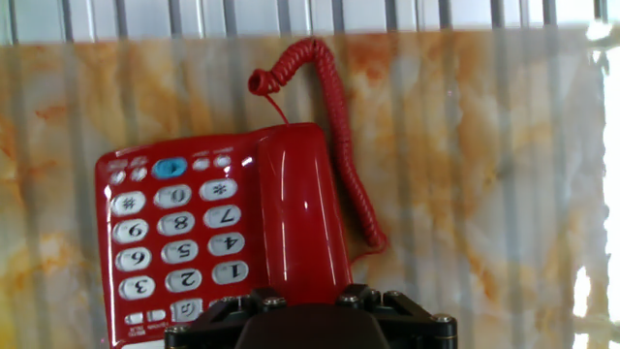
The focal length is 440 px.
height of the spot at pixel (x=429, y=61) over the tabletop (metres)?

0.000 m

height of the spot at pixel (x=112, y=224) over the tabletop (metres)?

0.036 m

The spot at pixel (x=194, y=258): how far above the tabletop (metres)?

0.044 m

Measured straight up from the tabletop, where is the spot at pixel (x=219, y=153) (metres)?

0.035 m

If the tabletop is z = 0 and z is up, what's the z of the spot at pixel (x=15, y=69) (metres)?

0.000 m

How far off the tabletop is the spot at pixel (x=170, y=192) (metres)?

0.036 m

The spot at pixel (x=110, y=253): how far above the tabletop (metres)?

0.040 m

